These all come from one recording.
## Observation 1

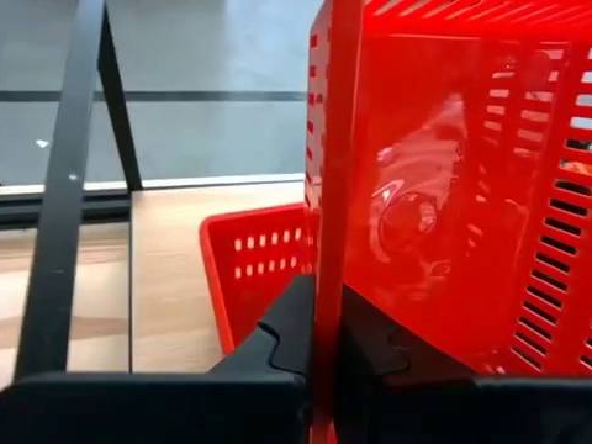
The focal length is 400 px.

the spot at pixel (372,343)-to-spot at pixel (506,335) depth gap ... 7 inches.
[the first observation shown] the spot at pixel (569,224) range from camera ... 8 inches.
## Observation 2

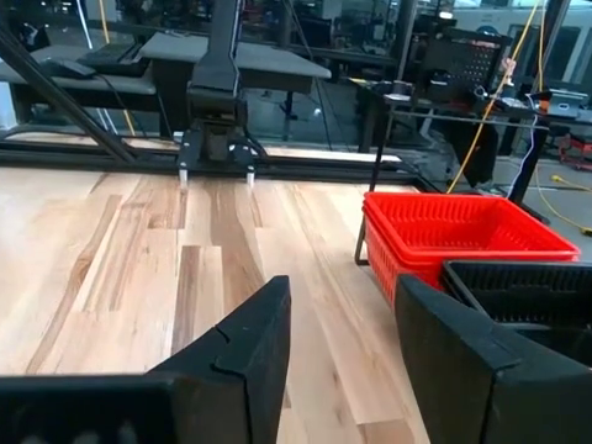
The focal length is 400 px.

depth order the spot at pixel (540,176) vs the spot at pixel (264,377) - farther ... The spot at pixel (540,176).
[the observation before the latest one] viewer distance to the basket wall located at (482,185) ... 8 inches.
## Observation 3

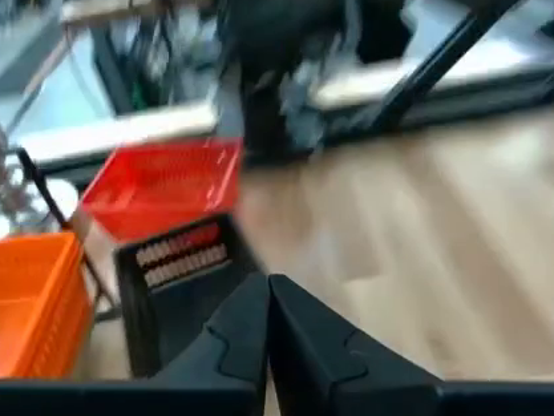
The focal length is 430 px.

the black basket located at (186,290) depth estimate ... 15 inches.
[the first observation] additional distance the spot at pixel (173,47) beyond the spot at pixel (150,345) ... 66 inches.
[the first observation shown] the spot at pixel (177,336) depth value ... 9 inches.
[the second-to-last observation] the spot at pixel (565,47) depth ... 143 inches.
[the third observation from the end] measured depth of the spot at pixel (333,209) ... 3 inches.
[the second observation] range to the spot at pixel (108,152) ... 25 inches.
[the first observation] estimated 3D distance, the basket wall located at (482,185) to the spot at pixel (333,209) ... 7 inches.
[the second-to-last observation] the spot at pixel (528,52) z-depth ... 136 inches.
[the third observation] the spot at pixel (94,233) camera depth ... 18 inches.
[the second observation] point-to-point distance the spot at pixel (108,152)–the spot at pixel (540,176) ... 164 inches.
